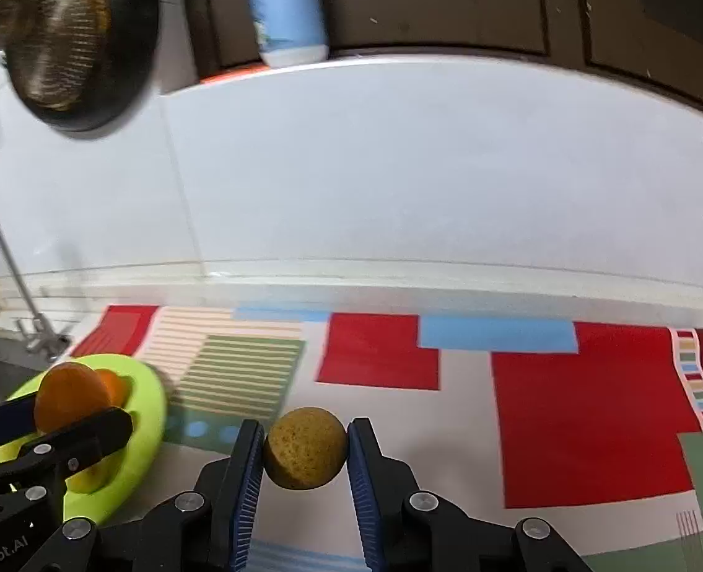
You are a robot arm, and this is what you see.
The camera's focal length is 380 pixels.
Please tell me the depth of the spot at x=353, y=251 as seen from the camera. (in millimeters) About 366 millimeters from the camera.
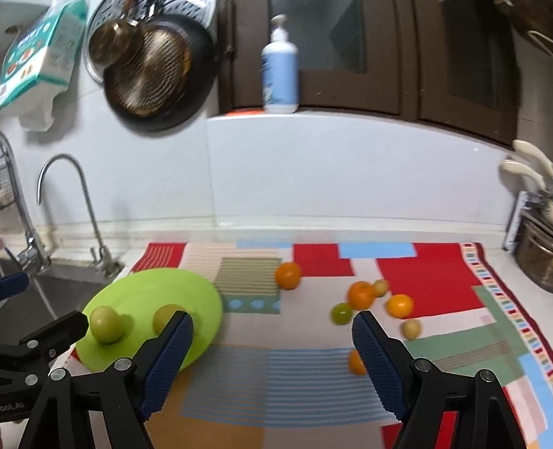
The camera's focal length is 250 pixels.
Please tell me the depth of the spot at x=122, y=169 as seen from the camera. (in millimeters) About 432 millimeters from the camera.
